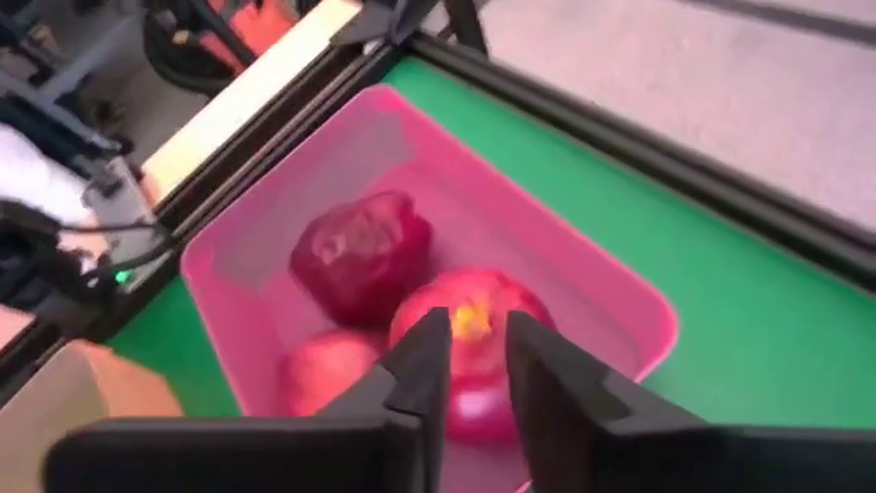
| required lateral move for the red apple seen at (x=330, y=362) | left |
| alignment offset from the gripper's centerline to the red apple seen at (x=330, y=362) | left: 67 mm, down: 77 mm |
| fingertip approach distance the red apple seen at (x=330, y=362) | 95 mm |
